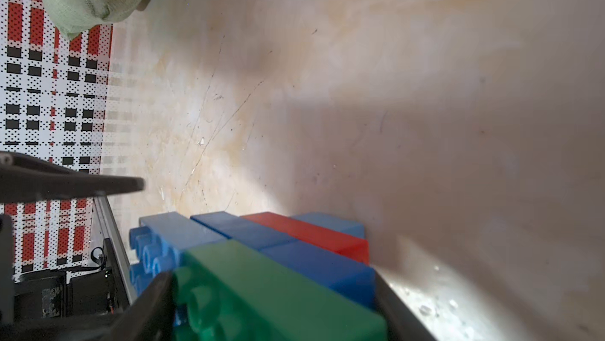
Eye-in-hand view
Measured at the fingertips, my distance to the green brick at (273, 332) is 1.7 inches.
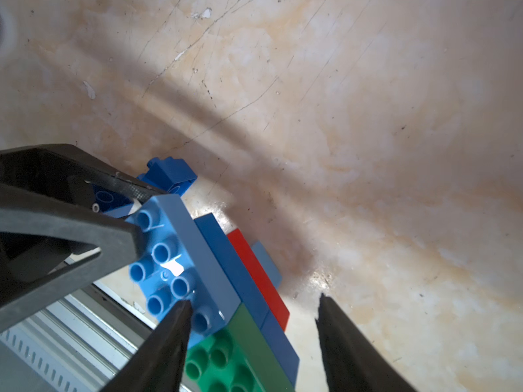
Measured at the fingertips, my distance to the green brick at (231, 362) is 0.9 inches.
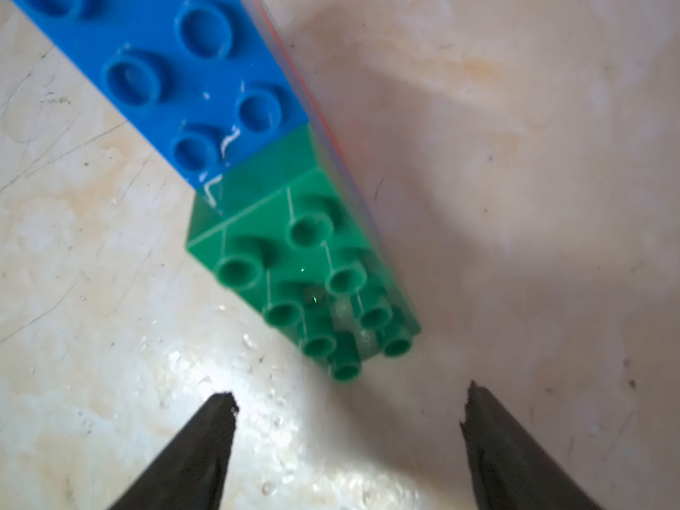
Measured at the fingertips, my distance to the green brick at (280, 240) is 2.1 inches.
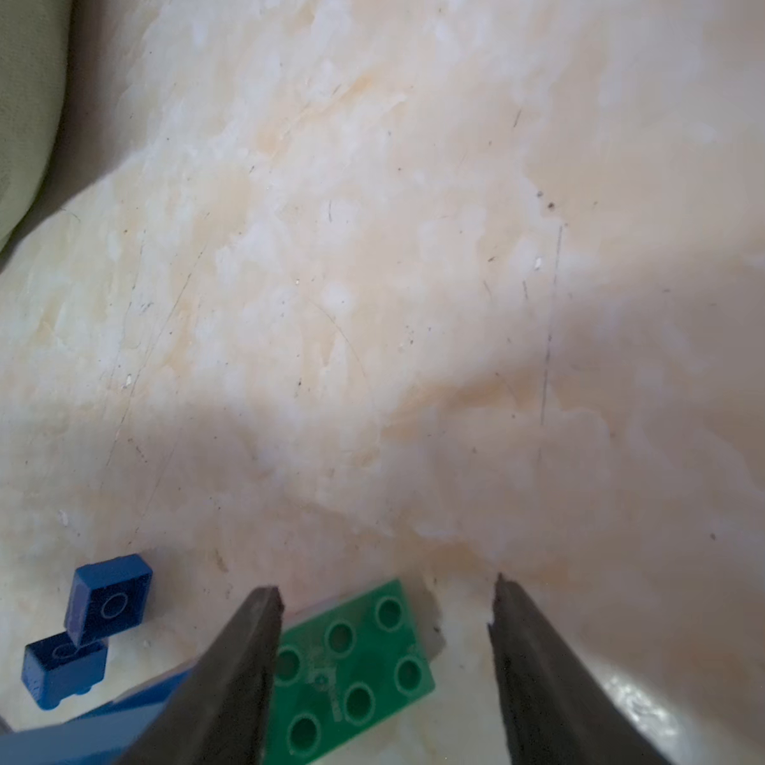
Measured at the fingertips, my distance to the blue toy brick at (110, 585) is 7.8 inches.
